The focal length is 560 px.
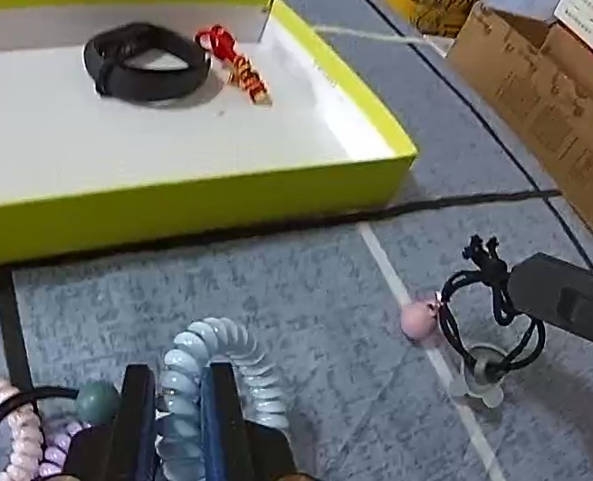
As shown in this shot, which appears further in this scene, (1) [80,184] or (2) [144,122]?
(2) [144,122]

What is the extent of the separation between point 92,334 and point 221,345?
0.197 feet

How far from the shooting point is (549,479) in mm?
200

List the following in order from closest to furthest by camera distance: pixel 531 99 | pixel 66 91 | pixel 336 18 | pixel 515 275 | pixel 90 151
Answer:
pixel 515 275, pixel 90 151, pixel 66 91, pixel 336 18, pixel 531 99

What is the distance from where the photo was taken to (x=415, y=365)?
21.5cm

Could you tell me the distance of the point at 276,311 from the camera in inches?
8.17

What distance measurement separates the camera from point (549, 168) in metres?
0.691

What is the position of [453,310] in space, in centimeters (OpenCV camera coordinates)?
(7.1, 3.1, 24.2)

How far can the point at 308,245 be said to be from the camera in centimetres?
23.5

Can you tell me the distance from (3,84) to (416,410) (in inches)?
9.28

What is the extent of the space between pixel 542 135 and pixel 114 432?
72.9 centimetres

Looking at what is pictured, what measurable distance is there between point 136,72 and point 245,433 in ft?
0.645

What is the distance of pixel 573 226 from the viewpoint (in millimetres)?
330

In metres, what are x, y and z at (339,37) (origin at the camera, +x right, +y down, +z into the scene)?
(0.036, -0.144, 0.382)

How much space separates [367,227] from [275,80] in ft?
0.364

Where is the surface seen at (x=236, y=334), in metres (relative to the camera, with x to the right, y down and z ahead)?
(-0.015, 0.024, 0.139)

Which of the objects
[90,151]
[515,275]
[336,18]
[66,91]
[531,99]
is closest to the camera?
[515,275]

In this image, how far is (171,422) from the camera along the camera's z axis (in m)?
0.121

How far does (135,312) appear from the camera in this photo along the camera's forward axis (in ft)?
0.602

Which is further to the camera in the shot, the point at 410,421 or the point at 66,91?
the point at 66,91

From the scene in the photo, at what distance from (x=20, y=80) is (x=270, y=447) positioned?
229 millimetres

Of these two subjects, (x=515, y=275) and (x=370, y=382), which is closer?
(x=515, y=275)

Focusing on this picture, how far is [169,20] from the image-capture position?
11.67 inches
